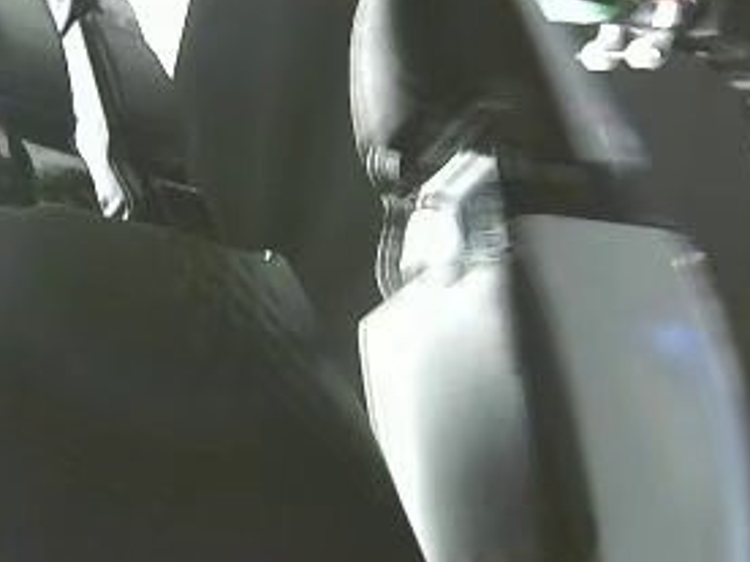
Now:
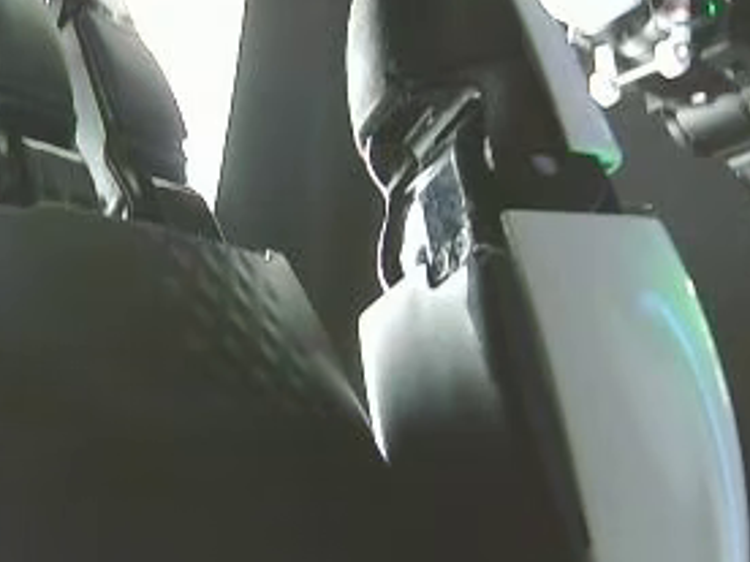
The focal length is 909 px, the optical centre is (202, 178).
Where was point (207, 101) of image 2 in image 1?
out of view
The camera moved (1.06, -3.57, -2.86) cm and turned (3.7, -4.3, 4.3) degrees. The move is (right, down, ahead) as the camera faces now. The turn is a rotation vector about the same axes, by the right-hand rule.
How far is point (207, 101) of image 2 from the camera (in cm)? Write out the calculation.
In image 1: out of view, so can't triangulate
Depth by eye: about 72.4 cm
